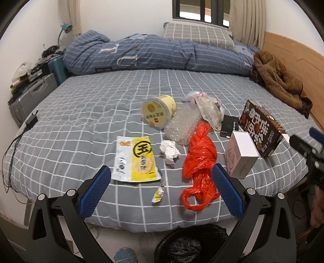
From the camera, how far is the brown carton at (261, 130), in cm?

About 24.7 centimeters.

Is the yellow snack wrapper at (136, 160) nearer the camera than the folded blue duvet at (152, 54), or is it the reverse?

The yellow snack wrapper.

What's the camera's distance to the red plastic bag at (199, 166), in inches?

About 7.9 inches.

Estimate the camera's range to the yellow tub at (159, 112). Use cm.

About 30.4 centimeters.

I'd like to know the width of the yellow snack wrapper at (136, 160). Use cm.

About 8.1 centimeters.

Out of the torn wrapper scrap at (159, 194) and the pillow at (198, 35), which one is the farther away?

The pillow.

